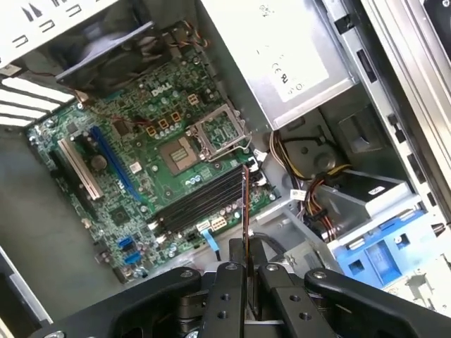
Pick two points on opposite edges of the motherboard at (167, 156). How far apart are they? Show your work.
True size ~ 25.0 cm
Endpoints: (75, 209), (239, 116)
Apparent size = sqrt((239 - 75)**2 + (209 - 116)**2) = 189 px
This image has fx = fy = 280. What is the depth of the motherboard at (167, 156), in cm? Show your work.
Distance = focal length * true size / apparent size = 280 * 25.0 / 189 = 37.0 cm
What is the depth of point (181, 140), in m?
0.363
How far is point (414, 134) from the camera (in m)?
0.218
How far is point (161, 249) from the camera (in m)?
0.381
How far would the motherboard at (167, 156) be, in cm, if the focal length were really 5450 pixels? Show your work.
Distance = focal length * true size / apparent size = 5450 * 25.0 / 189 = 720.9 cm
